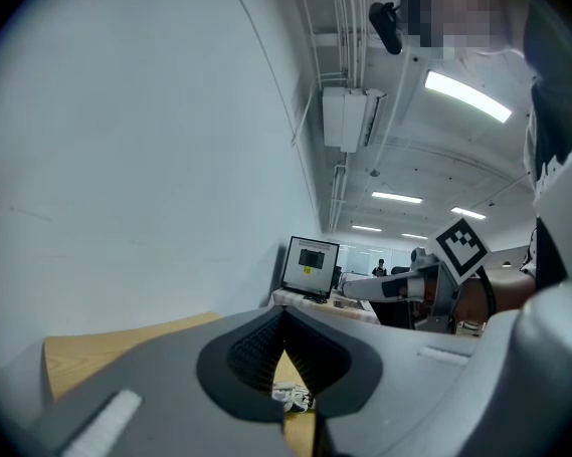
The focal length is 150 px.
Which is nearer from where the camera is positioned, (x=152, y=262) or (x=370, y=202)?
(x=152, y=262)

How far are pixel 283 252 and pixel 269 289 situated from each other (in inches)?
15.74

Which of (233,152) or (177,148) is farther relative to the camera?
(233,152)

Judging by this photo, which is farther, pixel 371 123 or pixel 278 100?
pixel 371 123

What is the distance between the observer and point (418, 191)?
309.8 cm

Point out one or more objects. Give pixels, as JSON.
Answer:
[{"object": "umbrella", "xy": [291, 398]}]

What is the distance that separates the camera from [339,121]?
162.3cm

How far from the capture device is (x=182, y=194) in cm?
42.4

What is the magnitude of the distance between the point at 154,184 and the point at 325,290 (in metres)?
1.25

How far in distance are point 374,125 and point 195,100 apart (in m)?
2.05

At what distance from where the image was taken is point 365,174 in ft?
10.62

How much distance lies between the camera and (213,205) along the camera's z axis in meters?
0.56

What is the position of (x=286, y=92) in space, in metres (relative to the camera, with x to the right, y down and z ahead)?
(0.005, -1.071, 0.958)

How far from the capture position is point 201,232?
1.716 ft

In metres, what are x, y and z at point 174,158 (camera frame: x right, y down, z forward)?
(-0.335, -0.214, 0.370)

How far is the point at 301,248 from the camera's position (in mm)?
1265

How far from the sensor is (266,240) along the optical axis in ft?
3.56

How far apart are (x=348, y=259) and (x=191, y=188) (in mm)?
5364
